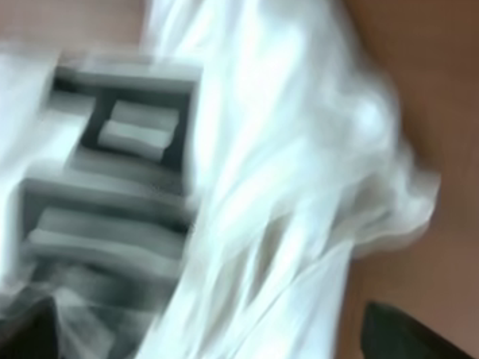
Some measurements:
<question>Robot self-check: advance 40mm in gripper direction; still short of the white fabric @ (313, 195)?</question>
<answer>yes</answer>
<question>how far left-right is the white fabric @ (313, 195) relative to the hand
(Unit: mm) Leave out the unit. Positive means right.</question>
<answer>36</answer>
